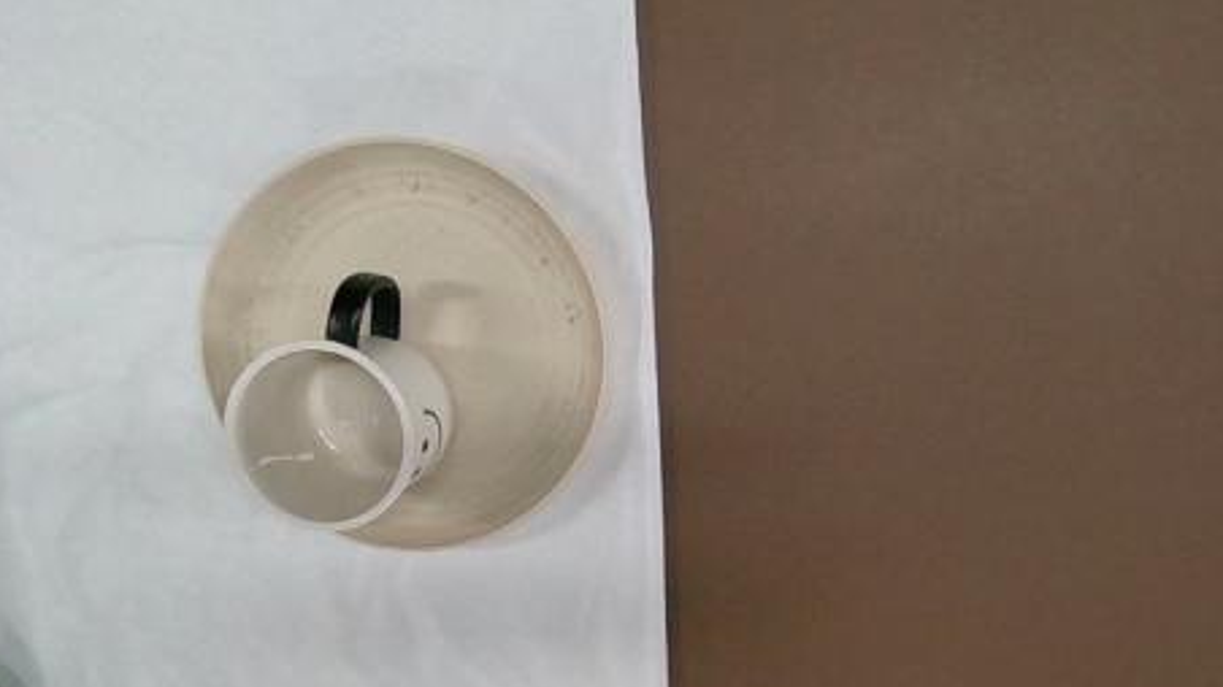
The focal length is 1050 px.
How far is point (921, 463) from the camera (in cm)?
60.3
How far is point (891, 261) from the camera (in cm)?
58.2
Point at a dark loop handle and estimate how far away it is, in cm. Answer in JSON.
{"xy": [363, 288], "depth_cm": 52.7}
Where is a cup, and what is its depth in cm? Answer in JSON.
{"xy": [342, 417], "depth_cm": 59.6}
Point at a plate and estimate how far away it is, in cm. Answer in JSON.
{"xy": [491, 274], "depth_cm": 58.1}
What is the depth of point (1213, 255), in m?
0.58
